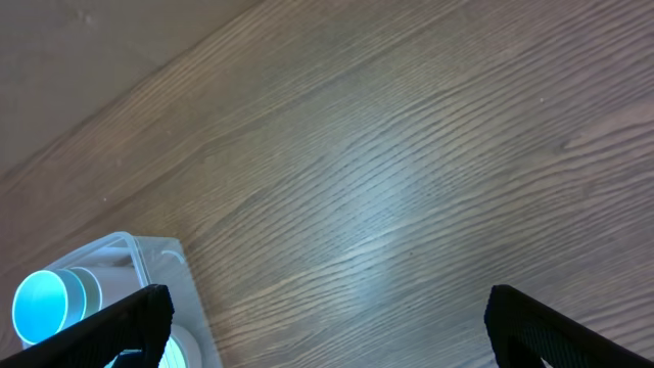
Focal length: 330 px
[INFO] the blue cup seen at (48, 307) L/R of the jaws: Left.
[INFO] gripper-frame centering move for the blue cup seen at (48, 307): 30.6 cm left, then 20.4 cm down.
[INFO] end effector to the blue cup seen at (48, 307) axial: 19.9 cm.
